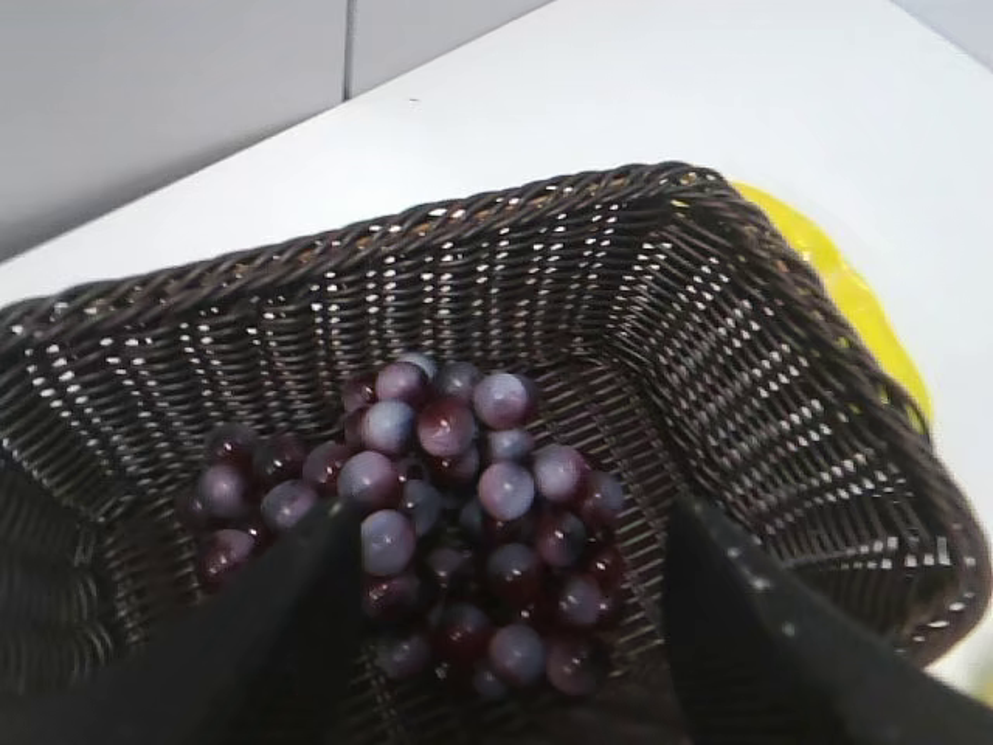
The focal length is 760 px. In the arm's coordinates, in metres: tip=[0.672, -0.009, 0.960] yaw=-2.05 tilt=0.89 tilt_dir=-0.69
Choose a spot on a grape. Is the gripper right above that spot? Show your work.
Grape: at (515, 644)
Going straight down, the gripper lands at: (369, 686)
Offset right in the image ≈ 0.052 m
Offset up in the image ≈ 0.015 m
Image right, in the arm's axes = (cos(yaw), sin(yaw)) = (cos(-2.05), sin(-2.05)) = (-0.461, -0.887)
Image up, in the arm's axes = (-sin(yaw), cos(yaw)) = (0.887, -0.461)
Move = offset right * image right + offset up * image up = 0.052 * (-0.461, -0.887) + 0.015 * (0.887, -0.461) = (-0.011, -0.053) m
New position = tip + move = (0.672, -0.009) + (-0.011, -0.053) = (0.661, -0.062) m
Length of the move = sqrt((-0.011)^2 + (-0.053)^2) = 0.054 m
Lined up (within 0.02 m)? 0.054 >= 0.02, so no
